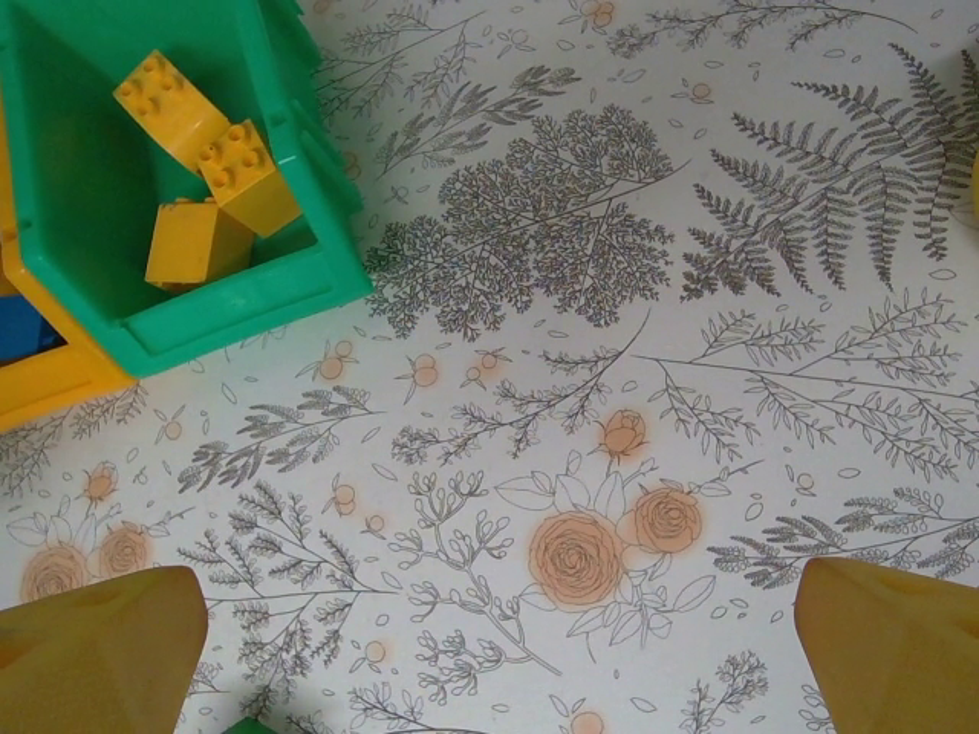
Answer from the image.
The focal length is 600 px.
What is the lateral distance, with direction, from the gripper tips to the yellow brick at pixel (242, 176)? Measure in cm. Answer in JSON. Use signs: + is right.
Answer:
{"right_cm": -11.3}
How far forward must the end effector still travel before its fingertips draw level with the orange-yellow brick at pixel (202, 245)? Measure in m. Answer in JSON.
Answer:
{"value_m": 0.201}
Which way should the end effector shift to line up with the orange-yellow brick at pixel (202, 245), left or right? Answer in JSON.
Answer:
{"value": "left"}
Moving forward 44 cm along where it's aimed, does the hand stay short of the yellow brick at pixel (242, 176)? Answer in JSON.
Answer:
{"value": false}
